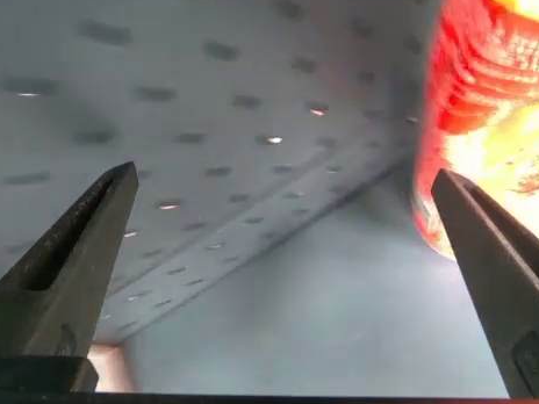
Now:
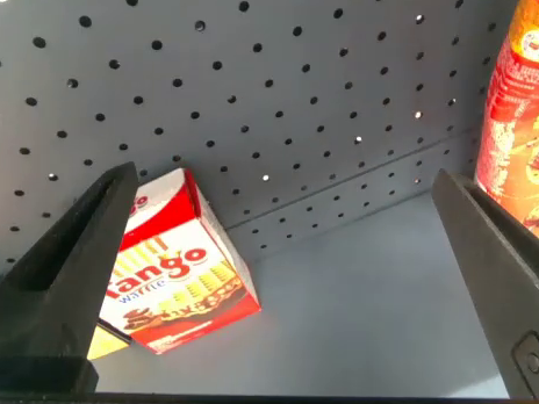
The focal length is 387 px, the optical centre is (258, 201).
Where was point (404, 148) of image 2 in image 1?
[306, 156]
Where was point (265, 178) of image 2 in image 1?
hidden
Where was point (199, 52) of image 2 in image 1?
out of view
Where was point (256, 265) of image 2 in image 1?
[128, 348]
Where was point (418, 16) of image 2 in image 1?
out of view
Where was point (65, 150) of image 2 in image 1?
out of view
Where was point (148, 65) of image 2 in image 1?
out of view
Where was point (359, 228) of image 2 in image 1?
[265, 267]
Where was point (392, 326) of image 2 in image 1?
out of view
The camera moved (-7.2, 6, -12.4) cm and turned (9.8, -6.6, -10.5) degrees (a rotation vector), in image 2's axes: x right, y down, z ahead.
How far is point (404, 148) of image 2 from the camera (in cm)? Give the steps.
In image 1: (306, 156)
Lens distortion: small
Without the rotation = (306, 156) rotated by (-9.8, 6.6, 10.5) degrees = (353, 236)
Disparity in y = 236 - 148 = 88 px
Pixels from centre = 236 - 201 = 35 px
Depth = (focal length * move down - pixels from centre * move ahead) / disparity = (387 * 6 - 35 * (-12.4)) / 88 = (2322 - (-434)) / 88 = 2756 / 88 = 31.3 cm
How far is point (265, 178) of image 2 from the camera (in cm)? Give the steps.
In image 1: hidden, so can't triangulate
Estimated depth ≈ 29.7 cm
